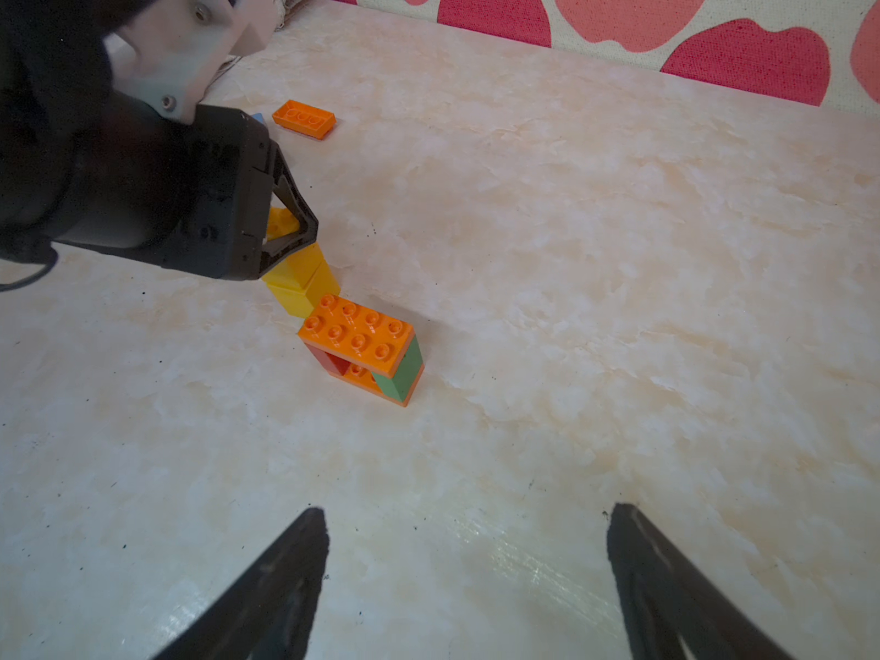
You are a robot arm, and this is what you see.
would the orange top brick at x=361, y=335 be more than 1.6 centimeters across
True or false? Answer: true
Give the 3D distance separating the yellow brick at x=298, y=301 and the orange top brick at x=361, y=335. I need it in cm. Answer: 6.5 centimeters
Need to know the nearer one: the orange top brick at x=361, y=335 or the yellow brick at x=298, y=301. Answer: the orange top brick
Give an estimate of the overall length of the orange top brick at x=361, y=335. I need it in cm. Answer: 6.3 centimeters
